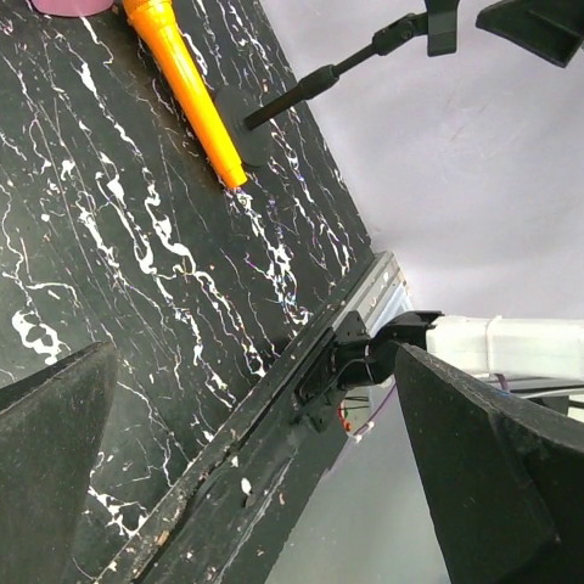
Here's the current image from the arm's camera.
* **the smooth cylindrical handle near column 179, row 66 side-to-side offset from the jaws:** left 8.6 cm
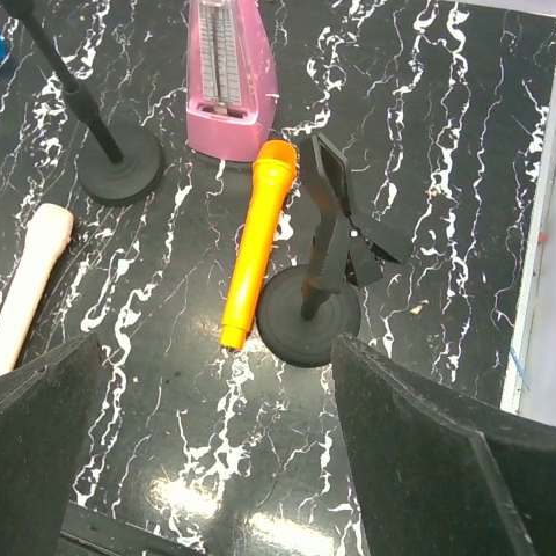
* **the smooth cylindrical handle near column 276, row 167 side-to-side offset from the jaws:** right 6.3 cm
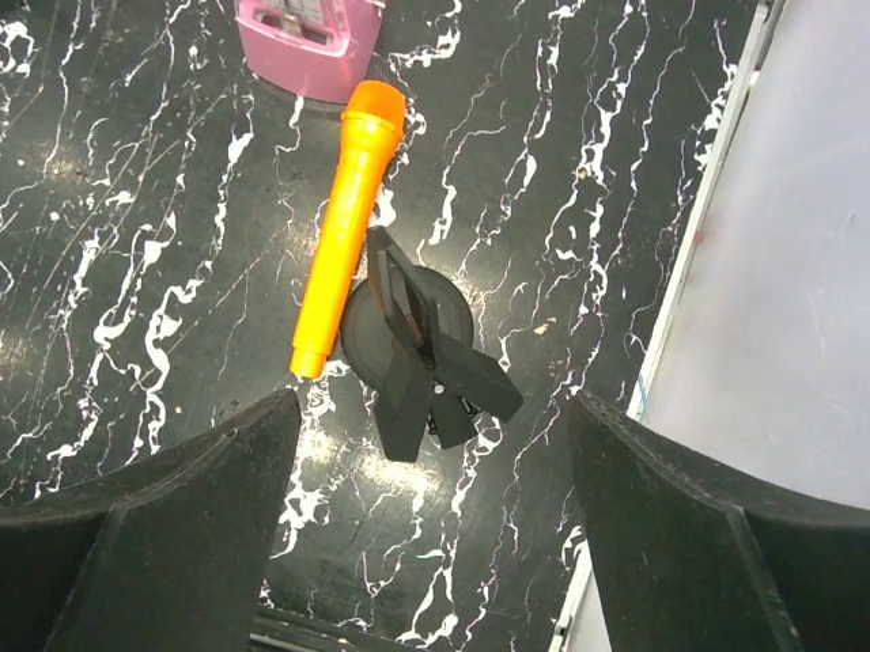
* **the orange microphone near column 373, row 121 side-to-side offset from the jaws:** left 4.6 cm
